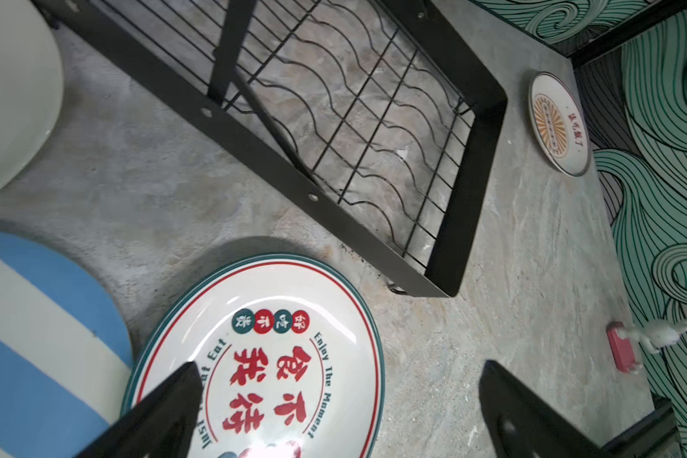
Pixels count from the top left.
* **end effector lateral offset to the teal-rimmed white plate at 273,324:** left 5.4 cm
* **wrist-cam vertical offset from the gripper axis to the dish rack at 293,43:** up 9.5 cm
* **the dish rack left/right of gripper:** left
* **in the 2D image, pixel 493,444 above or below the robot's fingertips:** below
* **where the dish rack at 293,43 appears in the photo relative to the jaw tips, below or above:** above
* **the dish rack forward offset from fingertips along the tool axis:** 27.7 cm
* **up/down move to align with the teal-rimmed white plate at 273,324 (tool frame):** down 10.6 cm
